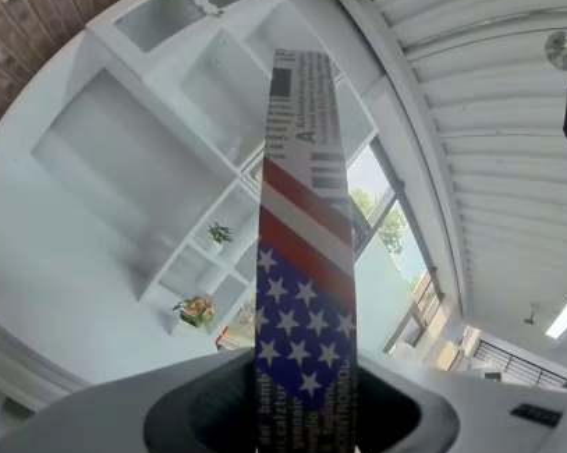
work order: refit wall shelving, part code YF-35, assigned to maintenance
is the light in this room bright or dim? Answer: bright
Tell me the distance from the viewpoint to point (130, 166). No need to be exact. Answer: Approx. 75 cm.
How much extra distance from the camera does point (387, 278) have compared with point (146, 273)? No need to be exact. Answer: Approx. 148 cm.
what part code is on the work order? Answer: the part code is YF-35.
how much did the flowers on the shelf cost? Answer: can't tell from the photo
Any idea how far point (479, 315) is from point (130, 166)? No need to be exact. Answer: Approx. 575 cm.
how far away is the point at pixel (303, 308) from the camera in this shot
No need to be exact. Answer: Approx. 8 cm.
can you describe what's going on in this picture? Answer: a tall, narrow item printed with newspaper-style text and a stars and stripes pattern stands up in front of the camera, with dark gripper parts near the bottom. behind it is a tilted view of a white room with built-in shelves, a couple of potted plants and some windows. the ceiling looks ridged and pale.
